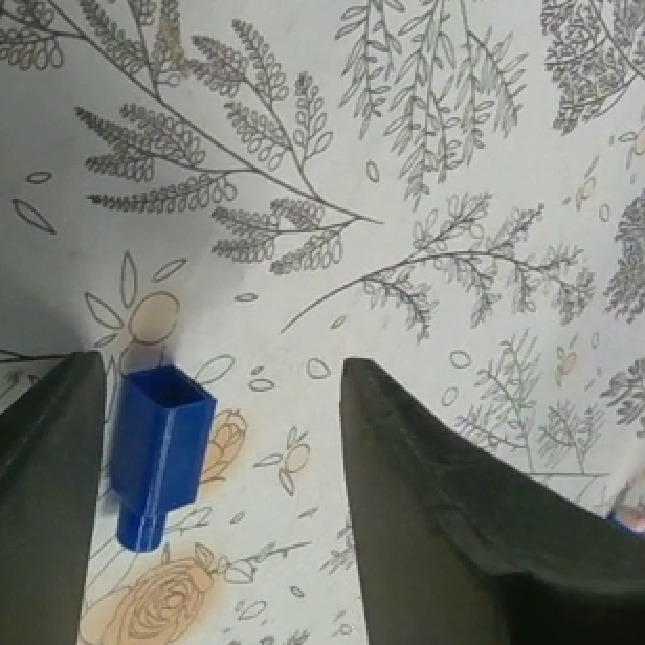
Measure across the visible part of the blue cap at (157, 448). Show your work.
Real size ≈ 3.4 cm
Edge pixels: (135, 548), (175, 369)
Apparent size = √((175 - 135)² + (548 - 369)²) = 183 px
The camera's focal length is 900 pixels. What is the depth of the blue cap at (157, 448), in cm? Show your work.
Depth = focal length · real size / apparent size = 900 · 3.4 / 183 = 16.7 cm
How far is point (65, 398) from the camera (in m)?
0.120
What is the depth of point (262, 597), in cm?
21.9
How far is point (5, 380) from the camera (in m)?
0.142
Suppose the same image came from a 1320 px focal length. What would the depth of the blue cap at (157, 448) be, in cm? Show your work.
Depth = focal length · real size / apparent size = 1320 · 3.4 / 183 = 24.5 cm
